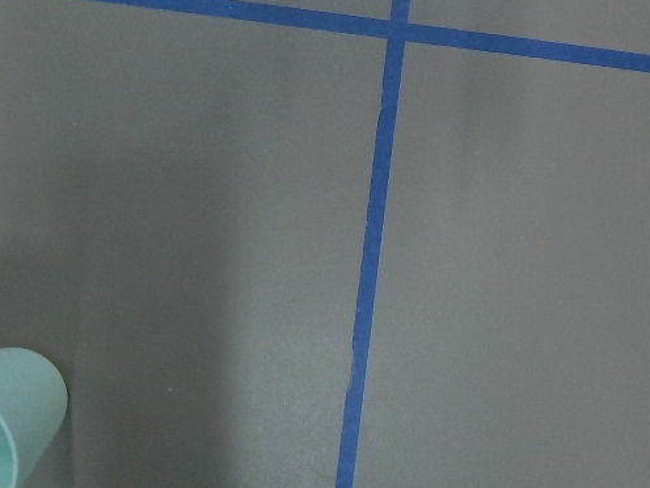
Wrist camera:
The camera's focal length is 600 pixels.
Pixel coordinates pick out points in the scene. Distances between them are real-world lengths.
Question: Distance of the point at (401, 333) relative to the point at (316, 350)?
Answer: about 5.0 cm

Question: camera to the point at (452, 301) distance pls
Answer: about 35.1 cm

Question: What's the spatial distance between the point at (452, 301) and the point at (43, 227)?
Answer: about 23.2 cm

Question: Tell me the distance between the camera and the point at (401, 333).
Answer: about 35.2 cm

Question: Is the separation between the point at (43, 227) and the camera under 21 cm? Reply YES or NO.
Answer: NO

